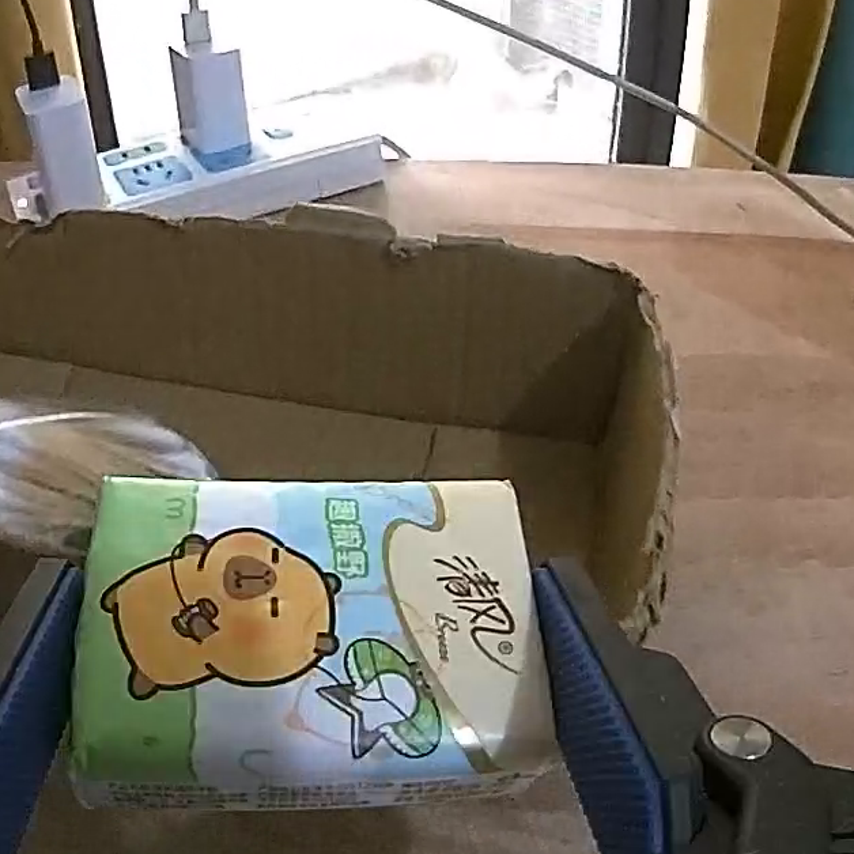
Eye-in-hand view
(1) If the photo were rotated 90 degrees clockwise, which would be further right: the power strip or the cartoon capybara?
Solution: The power strip
(2) Working up from the photo's lower edge, would the power strip be met later than the cartoon capybara?
Solution: Yes
